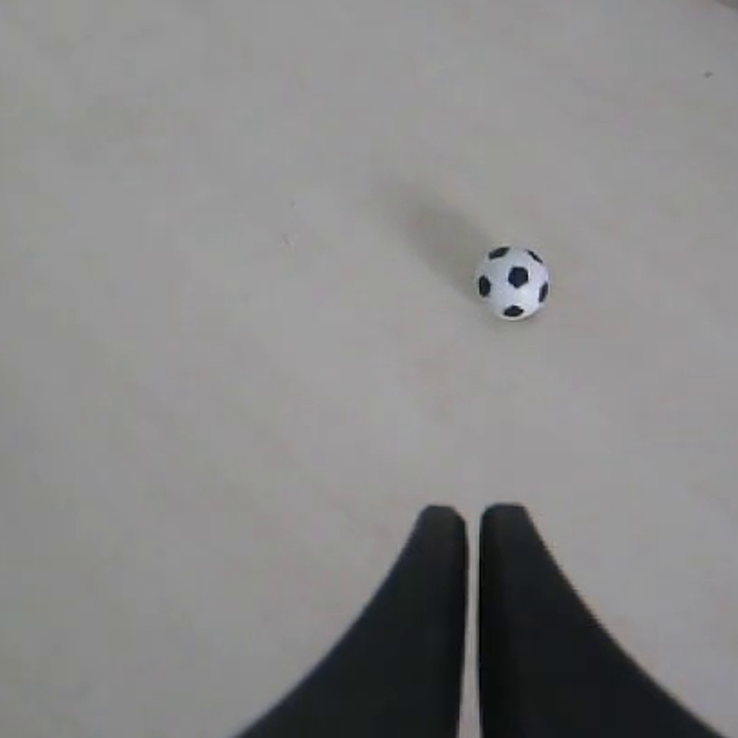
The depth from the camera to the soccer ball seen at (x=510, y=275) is 415 mm.
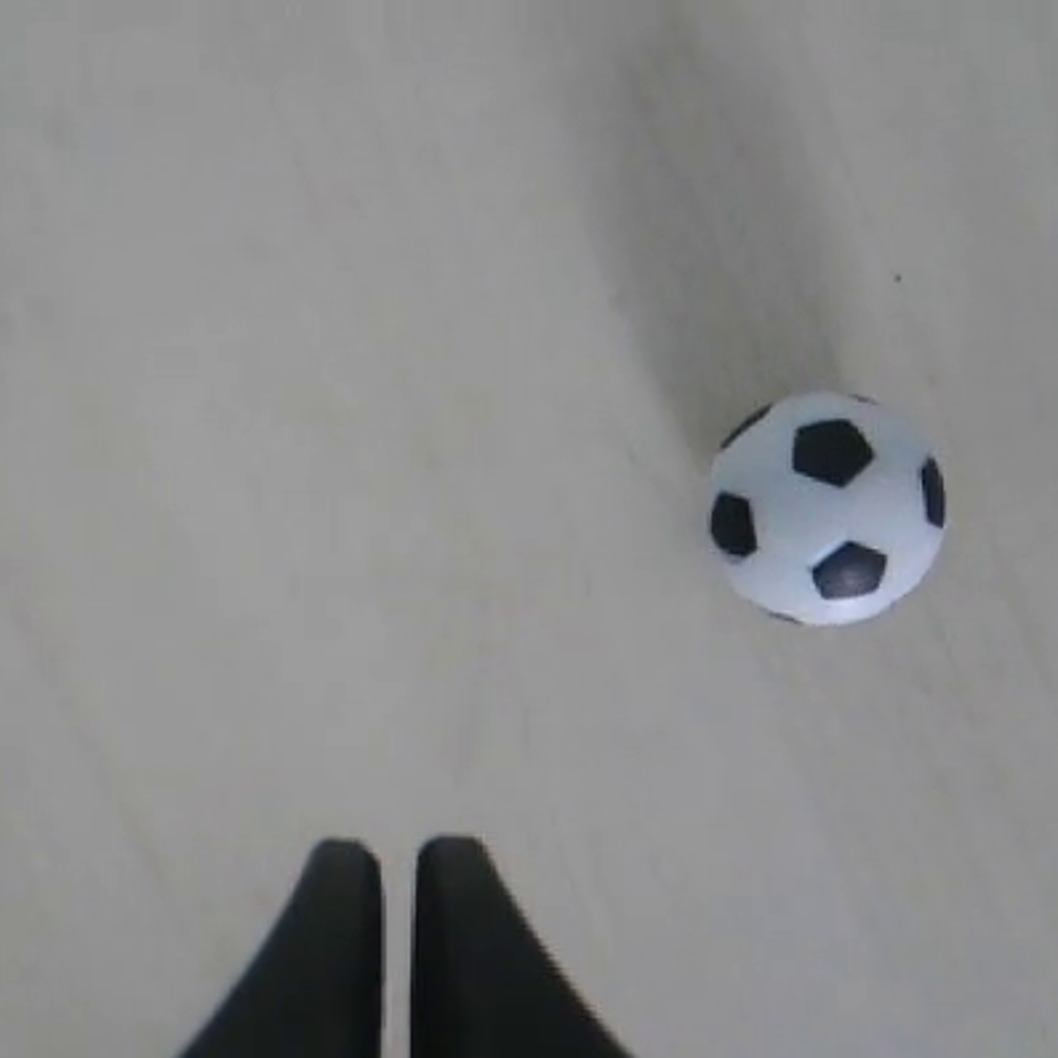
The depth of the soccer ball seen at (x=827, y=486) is 185 mm.
